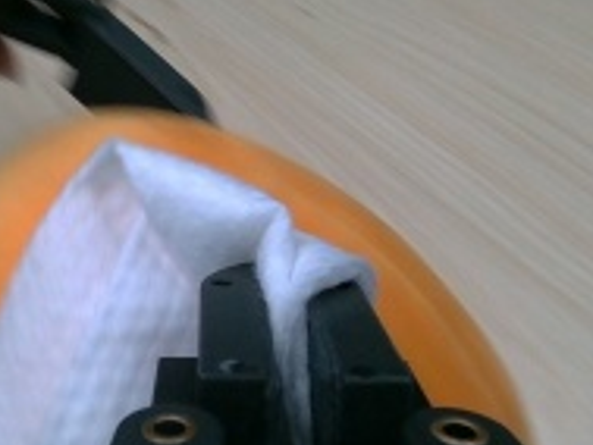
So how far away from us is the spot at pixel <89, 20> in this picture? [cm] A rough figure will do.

approx. 16 centimeters

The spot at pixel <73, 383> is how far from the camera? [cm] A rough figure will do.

approx. 10 centimeters

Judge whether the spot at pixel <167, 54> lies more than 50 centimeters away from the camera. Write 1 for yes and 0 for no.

0

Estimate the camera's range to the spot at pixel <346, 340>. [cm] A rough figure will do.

approx. 8 centimeters

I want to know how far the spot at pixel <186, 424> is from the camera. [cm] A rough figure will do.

approx. 7 centimeters

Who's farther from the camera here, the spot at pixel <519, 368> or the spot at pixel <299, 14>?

the spot at pixel <299, 14>

